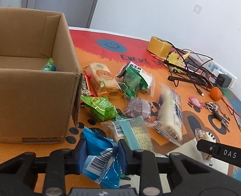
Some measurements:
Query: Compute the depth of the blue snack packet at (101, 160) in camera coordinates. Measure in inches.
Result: It's about 5.3 inches away.
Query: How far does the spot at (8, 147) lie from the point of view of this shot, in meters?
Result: The camera is 0.146 meters from the spot at (8, 147).
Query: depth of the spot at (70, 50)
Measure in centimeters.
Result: Around 15.6 centimeters.
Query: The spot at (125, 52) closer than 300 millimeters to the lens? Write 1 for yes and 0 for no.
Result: 0
